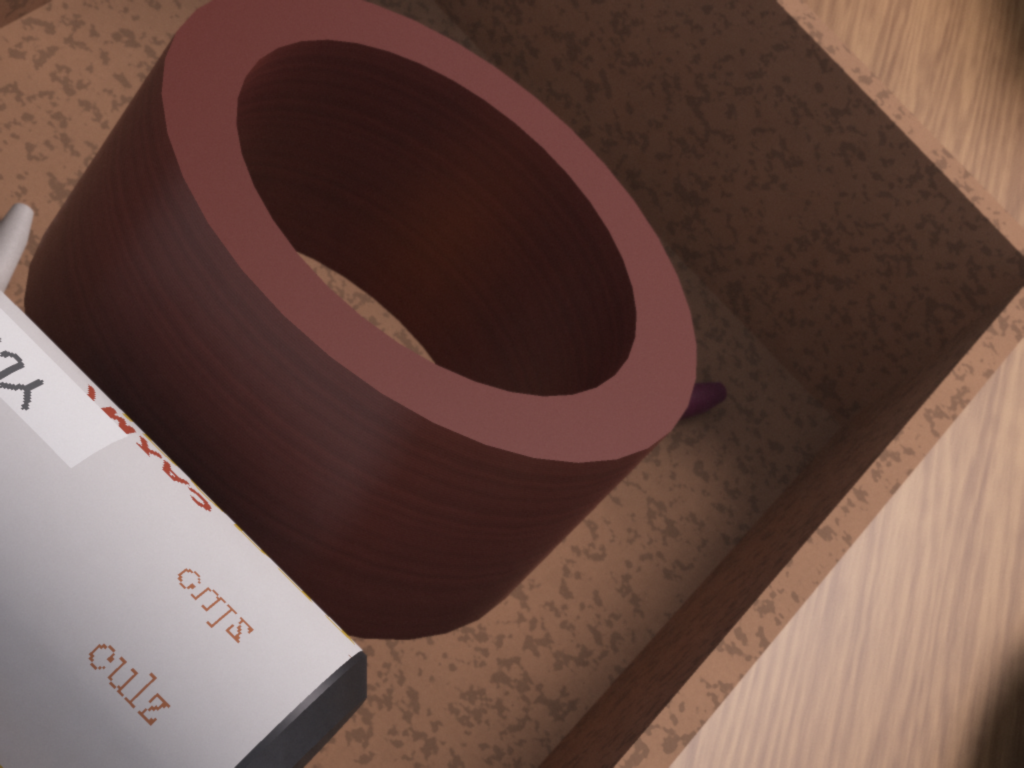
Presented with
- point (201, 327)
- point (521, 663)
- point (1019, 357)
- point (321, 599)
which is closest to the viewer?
point (201, 327)

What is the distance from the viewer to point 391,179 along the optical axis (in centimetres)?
37.4

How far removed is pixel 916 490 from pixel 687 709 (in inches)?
6.89

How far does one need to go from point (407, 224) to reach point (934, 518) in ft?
0.584

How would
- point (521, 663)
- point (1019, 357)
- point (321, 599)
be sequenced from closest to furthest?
point (321, 599), point (521, 663), point (1019, 357)

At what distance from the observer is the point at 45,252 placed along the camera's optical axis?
33.3 centimetres

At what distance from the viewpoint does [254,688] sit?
26.3 centimetres

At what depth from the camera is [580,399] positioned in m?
0.319

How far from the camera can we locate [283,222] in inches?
14.94

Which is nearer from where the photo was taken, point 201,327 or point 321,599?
point 201,327

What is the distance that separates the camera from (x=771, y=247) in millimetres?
475

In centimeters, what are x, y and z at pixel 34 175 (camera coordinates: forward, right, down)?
(41.8, -9.7, -4.2)

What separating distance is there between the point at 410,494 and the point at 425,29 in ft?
0.331

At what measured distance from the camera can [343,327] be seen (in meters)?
0.296

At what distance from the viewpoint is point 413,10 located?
49.2 cm

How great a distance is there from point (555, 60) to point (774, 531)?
131mm

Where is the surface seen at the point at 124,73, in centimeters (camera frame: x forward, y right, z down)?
(44.2, -8.3, -6.6)

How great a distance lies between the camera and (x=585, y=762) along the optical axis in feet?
1.170

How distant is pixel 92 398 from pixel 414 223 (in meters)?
0.110

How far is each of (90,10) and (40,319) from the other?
0.140 metres

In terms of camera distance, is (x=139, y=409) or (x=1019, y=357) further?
(x=1019, y=357)

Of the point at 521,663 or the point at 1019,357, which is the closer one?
the point at 521,663

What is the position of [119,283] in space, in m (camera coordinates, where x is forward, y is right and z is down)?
(0.308, -0.059, -0.015)
